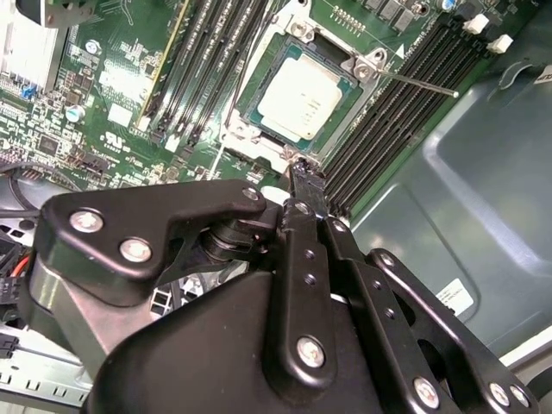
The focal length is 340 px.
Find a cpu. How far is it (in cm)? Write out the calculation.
Position in the image: (300, 92)
Endpoints: (278, 133), (322, 65)
Size in the image = √((322 - 278)² + (133 - 65)²) = 81 px
Physical size ≈ 4.9 cm
Distance = focal length · physical size / size in the image = 340 · 4.9 / 81 = 20.6 cm
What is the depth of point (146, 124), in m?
0.20
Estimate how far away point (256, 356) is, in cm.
6.5
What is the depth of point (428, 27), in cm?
19.7
